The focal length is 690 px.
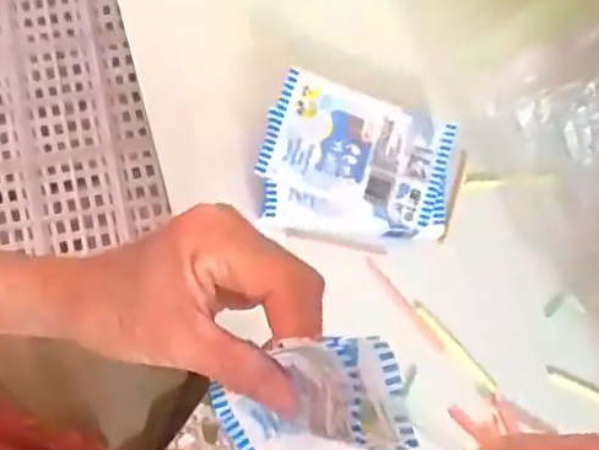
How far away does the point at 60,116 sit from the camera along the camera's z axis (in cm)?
77.6

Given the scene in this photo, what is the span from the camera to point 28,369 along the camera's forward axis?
52.0 cm

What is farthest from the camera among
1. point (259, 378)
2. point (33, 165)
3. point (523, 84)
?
point (33, 165)

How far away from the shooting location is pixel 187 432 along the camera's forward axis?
997mm

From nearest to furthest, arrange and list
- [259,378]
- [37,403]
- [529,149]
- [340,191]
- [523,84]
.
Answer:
1. [259,378]
2. [523,84]
3. [529,149]
4. [340,191]
5. [37,403]

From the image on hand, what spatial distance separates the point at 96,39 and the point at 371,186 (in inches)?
21.04

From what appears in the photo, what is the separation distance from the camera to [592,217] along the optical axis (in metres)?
0.424

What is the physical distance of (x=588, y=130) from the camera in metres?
0.358

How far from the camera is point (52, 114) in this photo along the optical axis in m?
0.774

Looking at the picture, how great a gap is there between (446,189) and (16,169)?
53.5cm

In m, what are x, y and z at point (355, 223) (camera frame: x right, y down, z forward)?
(0.032, 0.000, 0.408)

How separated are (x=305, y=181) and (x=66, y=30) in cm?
53.9

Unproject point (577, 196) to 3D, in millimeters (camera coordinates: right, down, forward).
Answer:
(161, -16, 426)

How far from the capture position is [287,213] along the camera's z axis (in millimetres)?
402

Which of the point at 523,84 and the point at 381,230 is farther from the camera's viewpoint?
the point at 381,230

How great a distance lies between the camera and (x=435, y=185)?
41.7 cm

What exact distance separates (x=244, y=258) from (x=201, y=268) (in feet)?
0.059

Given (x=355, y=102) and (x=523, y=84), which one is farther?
(x=355, y=102)

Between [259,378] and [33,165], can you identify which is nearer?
[259,378]

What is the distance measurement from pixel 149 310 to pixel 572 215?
269mm

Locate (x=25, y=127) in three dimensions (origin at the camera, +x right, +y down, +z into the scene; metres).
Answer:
(-0.310, -0.110, 0.768)

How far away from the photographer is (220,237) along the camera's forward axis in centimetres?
27.3

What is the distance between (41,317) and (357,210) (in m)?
0.193
